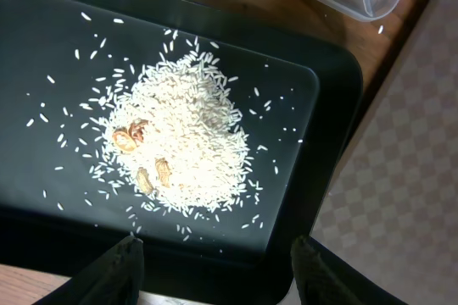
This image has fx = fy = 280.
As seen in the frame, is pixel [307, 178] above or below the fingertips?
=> Above.
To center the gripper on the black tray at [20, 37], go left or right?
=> Left.
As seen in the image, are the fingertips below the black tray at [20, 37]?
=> Yes.
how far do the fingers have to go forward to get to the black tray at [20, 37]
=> Approx. 0.129 m.
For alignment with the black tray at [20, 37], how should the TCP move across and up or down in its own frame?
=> 0.131 m to the left, 0.061 m up.
